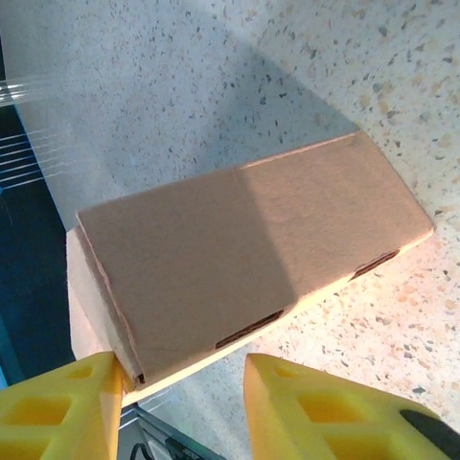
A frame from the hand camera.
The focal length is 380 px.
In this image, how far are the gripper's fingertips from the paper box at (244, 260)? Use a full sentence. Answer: Measured from the fingertips, the paper box at (244, 260) is 3.2 cm away.
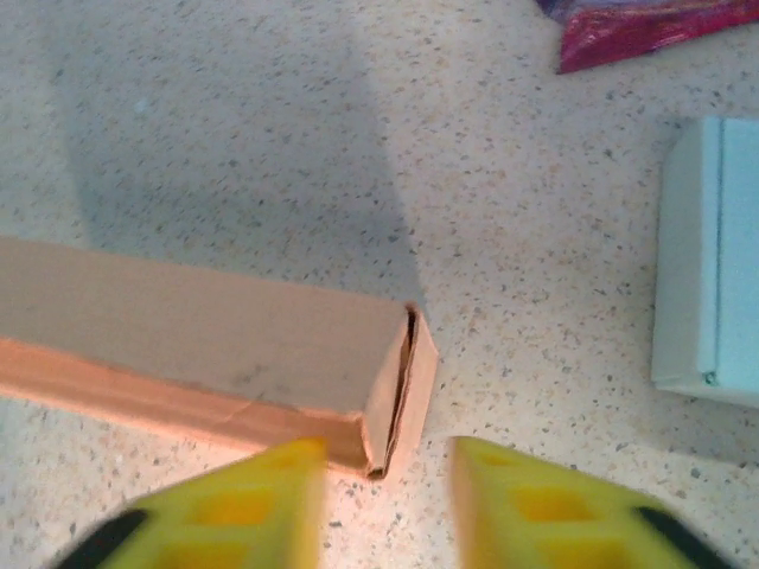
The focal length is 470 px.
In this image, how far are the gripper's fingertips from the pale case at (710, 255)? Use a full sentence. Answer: Measured from the fingertips, the pale case at (710, 255) is 14.2 cm away.
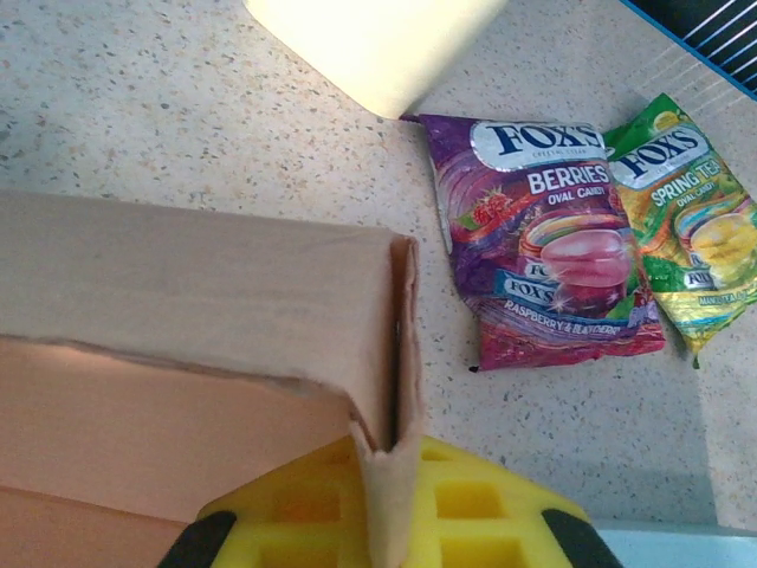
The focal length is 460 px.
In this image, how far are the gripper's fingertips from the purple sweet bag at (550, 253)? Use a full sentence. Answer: Measured from the fingertips, the purple sweet bag at (550, 253) is 18.1 cm away.
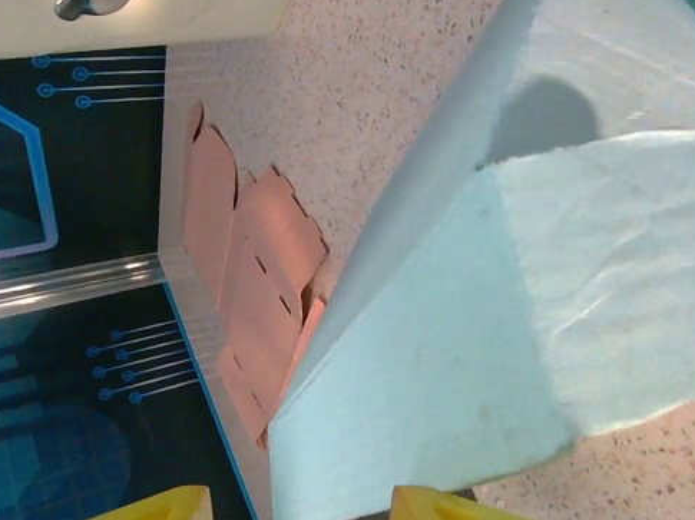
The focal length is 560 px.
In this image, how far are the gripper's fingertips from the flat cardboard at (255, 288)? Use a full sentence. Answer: Measured from the fingertips, the flat cardboard at (255, 288) is 39.5 cm away.
